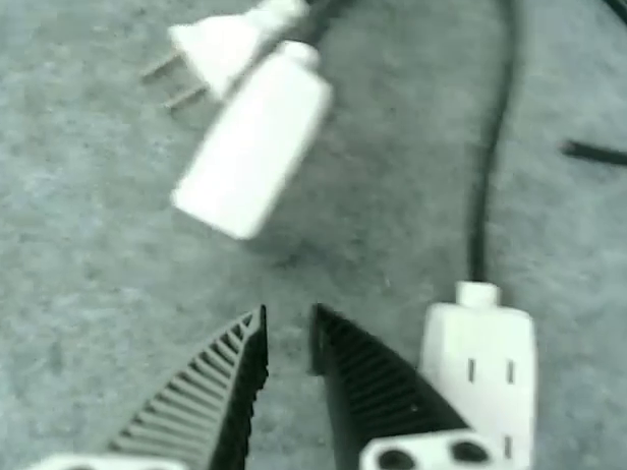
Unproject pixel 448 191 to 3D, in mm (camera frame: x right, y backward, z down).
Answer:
(41, -142, -13)

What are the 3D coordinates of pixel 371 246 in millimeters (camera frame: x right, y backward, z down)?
(18, -142, 4)

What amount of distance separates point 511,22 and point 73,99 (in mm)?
127

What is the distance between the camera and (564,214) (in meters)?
0.14

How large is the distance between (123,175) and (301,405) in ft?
0.29

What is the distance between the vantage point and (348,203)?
14.0 centimetres

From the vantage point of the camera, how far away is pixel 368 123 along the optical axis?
137 mm

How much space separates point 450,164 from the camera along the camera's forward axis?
141mm

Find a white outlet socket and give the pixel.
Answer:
(477, 360)

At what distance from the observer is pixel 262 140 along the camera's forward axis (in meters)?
0.11

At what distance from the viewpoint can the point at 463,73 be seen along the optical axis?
137mm

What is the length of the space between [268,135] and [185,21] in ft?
0.16

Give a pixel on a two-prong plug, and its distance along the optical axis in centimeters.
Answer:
(222,45), 12.2 centimeters

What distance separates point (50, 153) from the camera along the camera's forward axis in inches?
5.15

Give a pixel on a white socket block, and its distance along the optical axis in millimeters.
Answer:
[250, 147], 109 millimeters

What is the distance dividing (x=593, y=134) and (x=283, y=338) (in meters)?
0.11

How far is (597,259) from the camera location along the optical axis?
14.9 centimetres
